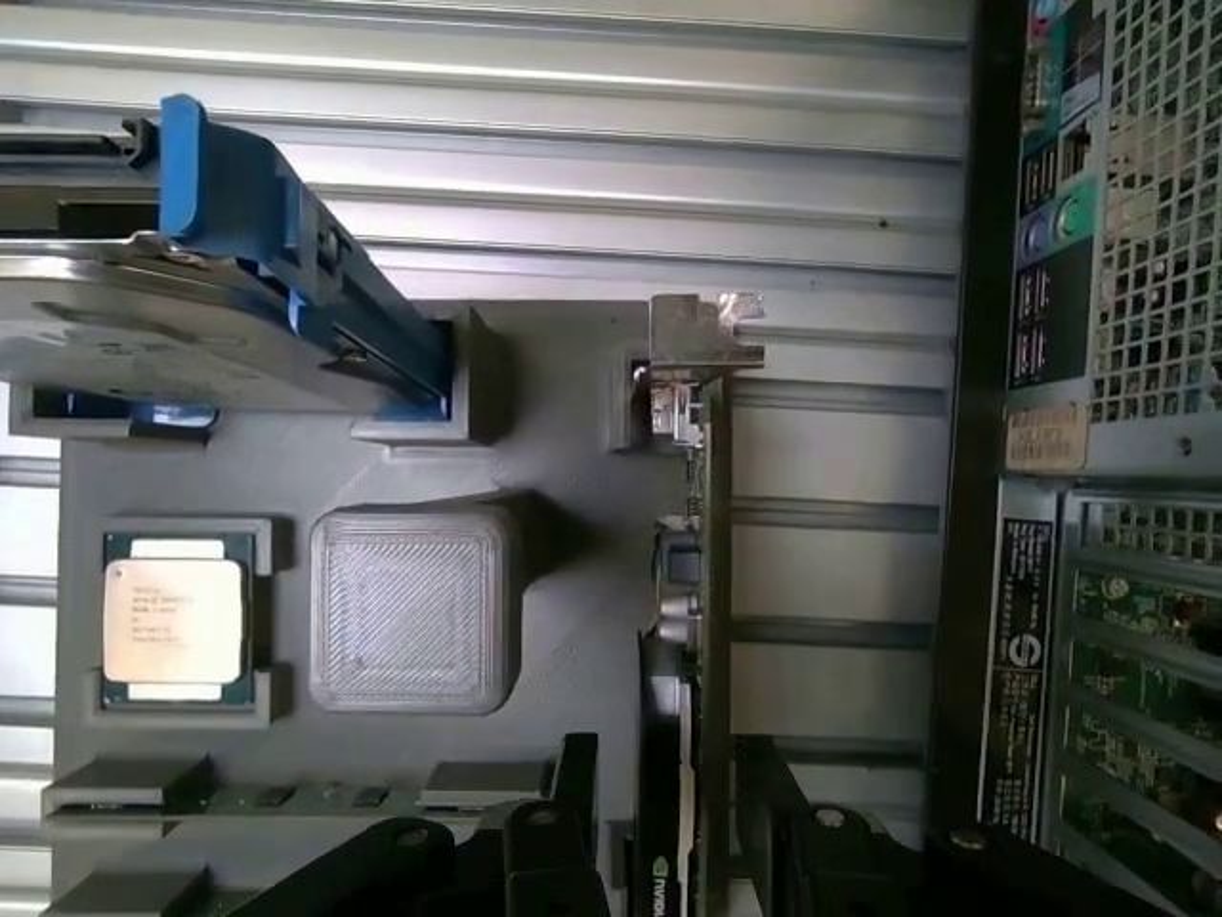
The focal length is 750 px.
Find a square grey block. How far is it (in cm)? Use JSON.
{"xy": [411, 608], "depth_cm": 10.4}
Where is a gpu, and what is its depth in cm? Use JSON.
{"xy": [705, 554], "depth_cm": 16.8}
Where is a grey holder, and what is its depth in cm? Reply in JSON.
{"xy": [573, 440], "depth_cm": 24.5}
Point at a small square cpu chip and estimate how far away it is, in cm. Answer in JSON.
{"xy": [178, 619], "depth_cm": 22.8}
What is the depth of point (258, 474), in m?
0.243
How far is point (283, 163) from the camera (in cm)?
9.7
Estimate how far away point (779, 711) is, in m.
0.250
